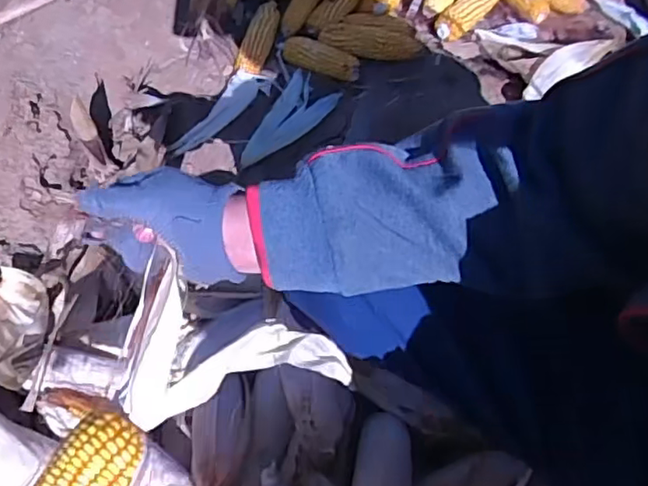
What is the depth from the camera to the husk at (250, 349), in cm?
43.2
